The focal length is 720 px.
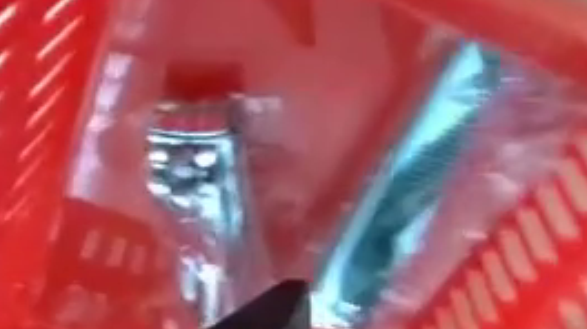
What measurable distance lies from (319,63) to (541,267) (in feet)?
0.190

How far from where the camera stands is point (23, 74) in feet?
0.350

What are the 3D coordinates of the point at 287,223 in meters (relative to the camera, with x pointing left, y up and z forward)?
(0.001, -0.013, 0.158)

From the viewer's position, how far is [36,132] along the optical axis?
0.124 m

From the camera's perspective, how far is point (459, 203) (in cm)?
15.0

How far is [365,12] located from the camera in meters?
0.127

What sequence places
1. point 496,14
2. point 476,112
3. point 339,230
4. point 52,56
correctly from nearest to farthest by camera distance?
point 496,14
point 52,56
point 476,112
point 339,230

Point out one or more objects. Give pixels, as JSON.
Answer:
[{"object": "silvery clear-wrapped sachet", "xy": [405, 185]}]

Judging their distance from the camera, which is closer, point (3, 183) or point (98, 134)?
point (3, 183)

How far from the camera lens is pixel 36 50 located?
0.352ft

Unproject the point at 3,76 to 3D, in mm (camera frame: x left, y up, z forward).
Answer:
(37, 11, 100)

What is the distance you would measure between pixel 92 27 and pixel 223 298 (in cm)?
7.0

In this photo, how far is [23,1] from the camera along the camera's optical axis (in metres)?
0.095

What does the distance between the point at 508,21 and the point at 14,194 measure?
9.1 centimetres

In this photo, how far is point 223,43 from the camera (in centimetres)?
13.2

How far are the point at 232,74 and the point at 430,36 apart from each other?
3.7cm

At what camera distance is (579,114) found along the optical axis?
13.2cm

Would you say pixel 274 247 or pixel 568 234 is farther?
pixel 274 247
